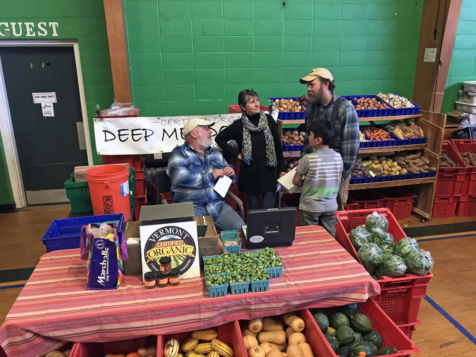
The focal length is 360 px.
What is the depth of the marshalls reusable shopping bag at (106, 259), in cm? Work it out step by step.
Edge pixels: (103, 222), (103, 289)
Physical size: about 39.0 cm
Apparent size = 289 - 222 = 67 px
Distance from the camera = focal length * physical size / apparent size = 360 * 39.0 / 67 = 209.6 cm
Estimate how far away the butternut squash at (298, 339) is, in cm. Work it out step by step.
Edge pixels: (288, 339), (306, 339)
Physical size: about 11.0 cm
Apparent size = 306 - 288 = 18 px
Distance from the camera = focal length * physical size / apparent size = 360 * 11.0 / 18 = 220.0 cm
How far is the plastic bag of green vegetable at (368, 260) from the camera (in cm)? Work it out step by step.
Edge pixels: (362, 245), (378, 266)
Physical size: about 19.0 cm
Apparent size = sqrt((378 - 362)^2 + (266 - 245)^2) = 26 px
Distance from the camera = focal length * physical size / apparent size = 360 * 19.0 / 26 = 263.1 cm
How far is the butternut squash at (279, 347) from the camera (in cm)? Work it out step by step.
Edge pixels: (270, 344), (287, 343)
Physical size: about 10.2 cm
Apparent size = sqrt((287 - 270)^2 + (344 - 343)^2) = 17 px
Distance from the camera = focal length * physical size / apparent size = 360 * 10.2 / 17 = 216.0 cm
